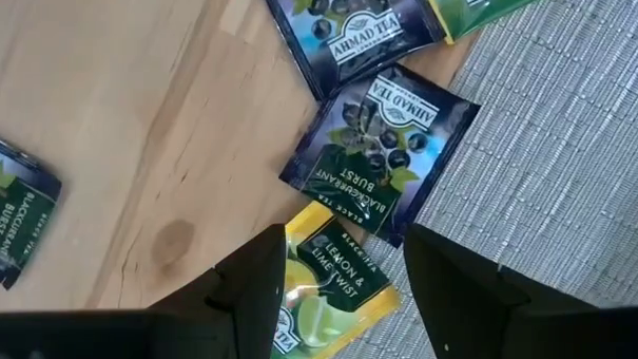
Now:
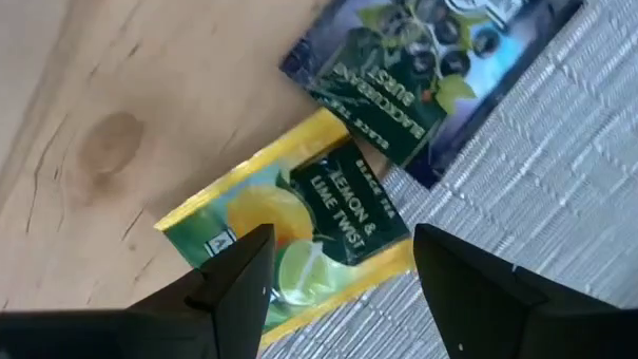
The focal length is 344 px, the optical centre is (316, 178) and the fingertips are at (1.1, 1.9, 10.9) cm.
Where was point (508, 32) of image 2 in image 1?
[432, 133]
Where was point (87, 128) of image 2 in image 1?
[156, 232]
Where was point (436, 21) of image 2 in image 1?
[380, 134]
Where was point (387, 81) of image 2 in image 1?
[354, 177]
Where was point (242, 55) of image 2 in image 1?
[254, 172]
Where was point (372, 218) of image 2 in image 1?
[360, 274]
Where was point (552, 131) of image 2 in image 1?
[483, 193]
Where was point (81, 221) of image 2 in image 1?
[154, 299]
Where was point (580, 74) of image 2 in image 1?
[493, 150]
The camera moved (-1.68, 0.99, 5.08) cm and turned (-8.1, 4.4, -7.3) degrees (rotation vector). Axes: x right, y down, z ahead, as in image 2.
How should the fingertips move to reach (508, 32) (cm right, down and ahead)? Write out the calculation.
Same point in image 1: (432, 133)
Lens distortion: small
Corrected for the turn = (432, 133) rotated by (8.1, -4.4, 7.3) degrees = (414, 98)
Disparity in x = 414 - 508 = -94 px
Pixels from centre = 414 - 316 = 98 px
Depth = (focal length * move right - pixels from centre * move ahead) / disparity = (344 * (-1.68) - 98 * 5.08) / (-94) = (-577.92 - 497.84) / (-94) = -1075.76 / (-94) = 11.4 cm
Right of the camera = (x - centre x) * depth / focal length = (508 - 316) * 11.4 / 344 = 6.4 cm
Down from the camera = (y - centre y) * depth / focal length = (32 - 178) * 11.4 / 344 = -4.8 cm
From the fingertips = (right, down, depth) - fingertips = (6.4, -4.8, 11.4) - (1.1, 1.9, 10.9) = (5.3, -6.7, 0.5) cm
Between the fingers? no
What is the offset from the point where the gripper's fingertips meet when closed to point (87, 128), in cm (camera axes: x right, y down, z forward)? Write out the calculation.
Same point in image 1: (156, 232)
Lens distortion: small
Corrected for the turn = (156, 232) rotated by (8.1, -4.4, 7.3) degrees = (121, 161)
Disparity in x = 121 - 87 = 34 px
Pixels from centre = 121 - 316 = -195 px
Depth = (focal length * move right - pixels from centre * move ahead) / disparity = (344 * (-1.68) - (-195) * 5.08) / 34 = (-577.92 - (-990.6)) / 34 = 412.68 / 34 = 12.1 cm
Right of the camera ~ -8.2 cm
Down from the camera ~ -1.8 cm
From the fingertips = (right, down, depth) - fingertips = (-8.2, -1.8, 12.1) - (1.1, 1.9, 10.9) = (-9.3, -3.7, 1.2) cm
Between the fingers? no
